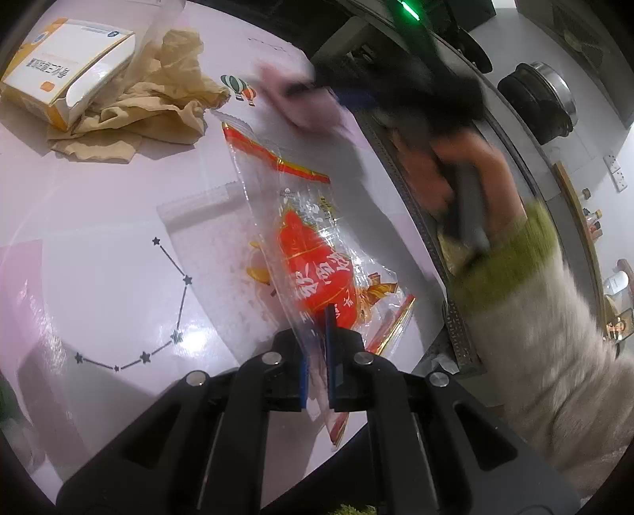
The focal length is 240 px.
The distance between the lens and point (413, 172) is 0.176 m.
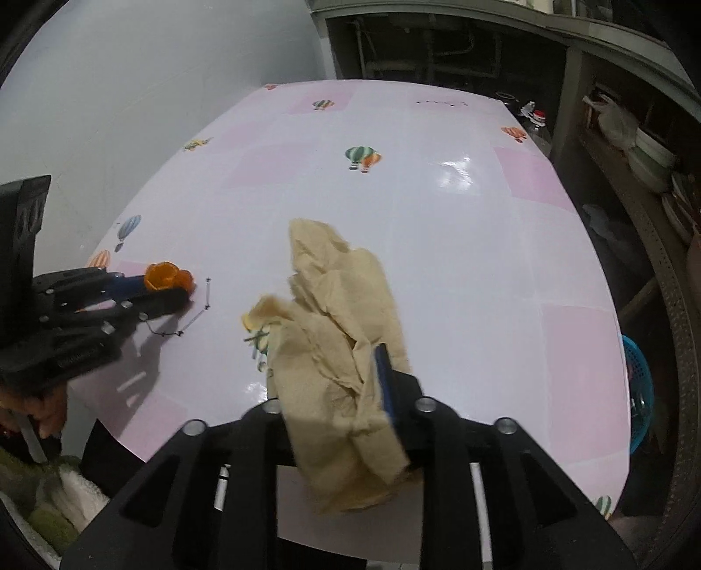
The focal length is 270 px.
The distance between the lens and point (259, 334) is 0.153 m.
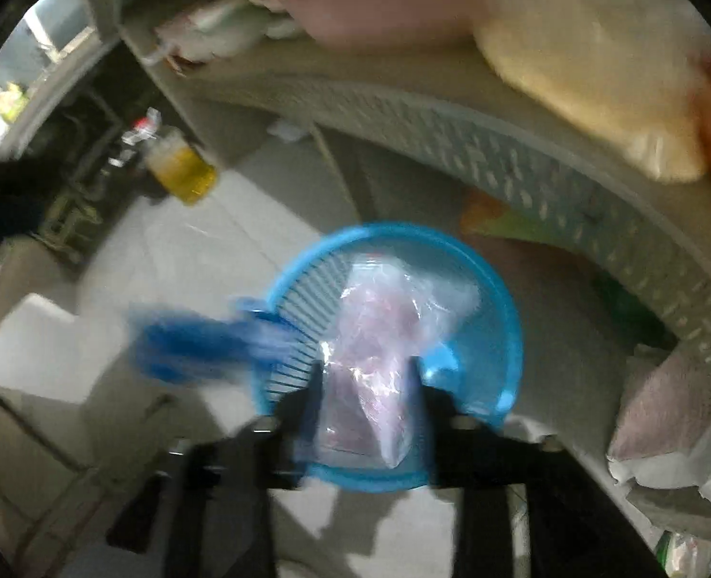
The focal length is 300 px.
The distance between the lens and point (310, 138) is 0.799 m.
